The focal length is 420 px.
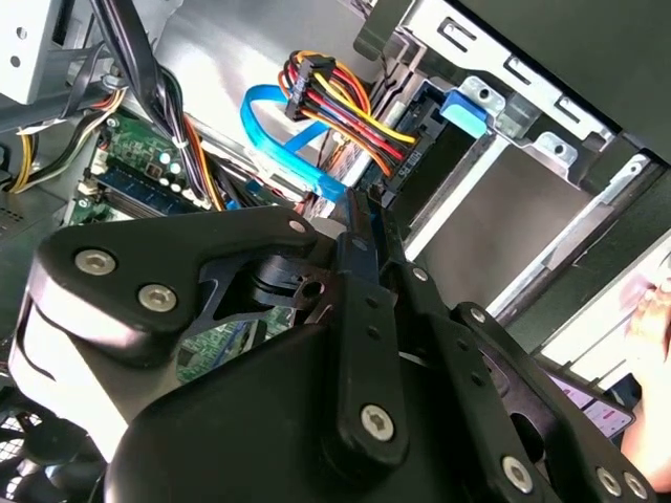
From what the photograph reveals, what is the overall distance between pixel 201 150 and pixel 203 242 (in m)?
0.174

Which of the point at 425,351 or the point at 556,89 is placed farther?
the point at 556,89

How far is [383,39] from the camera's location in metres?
0.126

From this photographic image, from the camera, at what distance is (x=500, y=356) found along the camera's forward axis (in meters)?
0.110

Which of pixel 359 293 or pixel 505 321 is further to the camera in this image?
pixel 505 321

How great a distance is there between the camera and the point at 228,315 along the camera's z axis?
0.368ft

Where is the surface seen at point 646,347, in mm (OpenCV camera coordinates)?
(277, 88, 365)

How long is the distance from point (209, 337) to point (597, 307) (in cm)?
35.5

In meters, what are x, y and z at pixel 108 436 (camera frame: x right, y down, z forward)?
(-0.036, 0.030, 0.066)

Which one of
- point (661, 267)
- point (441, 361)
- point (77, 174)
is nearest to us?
point (441, 361)

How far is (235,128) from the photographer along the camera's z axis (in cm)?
30.8

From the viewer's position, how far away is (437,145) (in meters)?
0.157

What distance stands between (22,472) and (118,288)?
1.077 feet

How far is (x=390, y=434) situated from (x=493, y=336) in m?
0.061

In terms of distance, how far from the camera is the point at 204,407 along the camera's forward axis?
0.212ft

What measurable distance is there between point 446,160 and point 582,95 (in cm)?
4.9

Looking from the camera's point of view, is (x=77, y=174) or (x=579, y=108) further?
(x=77, y=174)

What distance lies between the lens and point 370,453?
0.061 meters

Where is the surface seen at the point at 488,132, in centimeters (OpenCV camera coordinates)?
(5.7, -4.3, 15.5)

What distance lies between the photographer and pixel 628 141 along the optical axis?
0.138 m

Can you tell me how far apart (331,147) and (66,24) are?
196 millimetres

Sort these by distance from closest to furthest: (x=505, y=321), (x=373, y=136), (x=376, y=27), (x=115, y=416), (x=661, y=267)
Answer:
(x=115, y=416)
(x=376, y=27)
(x=373, y=136)
(x=505, y=321)
(x=661, y=267)

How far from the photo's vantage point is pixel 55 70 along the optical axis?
0.687 feet
